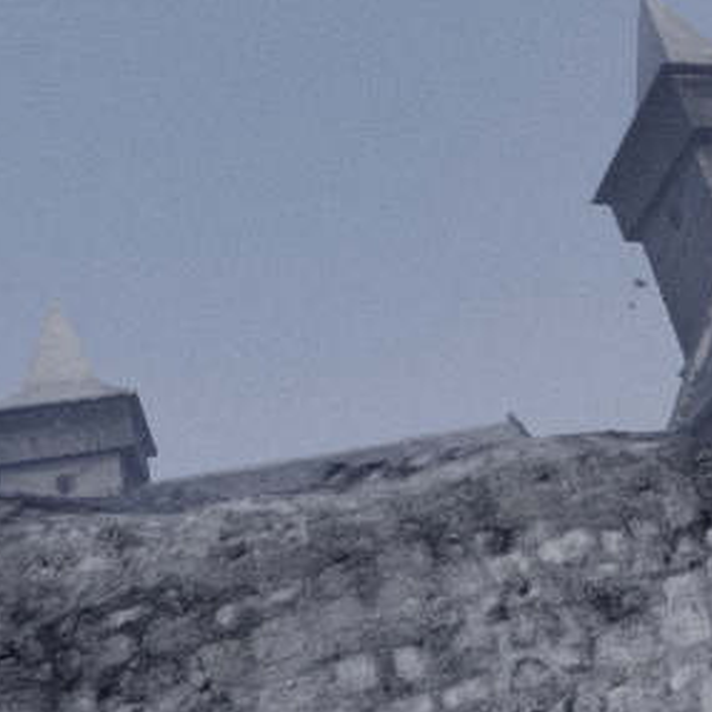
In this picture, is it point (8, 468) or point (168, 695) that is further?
point (8, 468)

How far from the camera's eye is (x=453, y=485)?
2299 mm

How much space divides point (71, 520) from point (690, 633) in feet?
5.77

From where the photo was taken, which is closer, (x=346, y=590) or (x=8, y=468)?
(x=346, y=590)

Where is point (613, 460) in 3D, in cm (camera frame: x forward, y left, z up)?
(232, -79, -32)

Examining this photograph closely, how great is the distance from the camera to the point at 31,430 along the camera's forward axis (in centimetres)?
2465

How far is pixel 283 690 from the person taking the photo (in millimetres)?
2033

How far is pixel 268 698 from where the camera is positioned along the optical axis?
2.03m

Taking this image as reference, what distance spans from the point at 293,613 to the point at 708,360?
13916 mm

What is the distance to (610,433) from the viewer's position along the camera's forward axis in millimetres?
2529

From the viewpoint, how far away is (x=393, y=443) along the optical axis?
2708 centimetres

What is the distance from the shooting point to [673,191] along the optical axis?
1795cm

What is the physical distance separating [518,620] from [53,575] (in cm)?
123

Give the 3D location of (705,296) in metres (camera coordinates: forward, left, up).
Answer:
(16.93, -7.78, 1.33)

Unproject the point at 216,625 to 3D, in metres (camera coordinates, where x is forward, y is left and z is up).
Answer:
(2.12, 0.35, -0.72)

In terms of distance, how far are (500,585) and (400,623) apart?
295mm

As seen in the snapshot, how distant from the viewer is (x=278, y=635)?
6.91ft

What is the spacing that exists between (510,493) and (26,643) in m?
1.32

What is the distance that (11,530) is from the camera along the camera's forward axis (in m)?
2.31

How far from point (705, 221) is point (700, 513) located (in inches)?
641
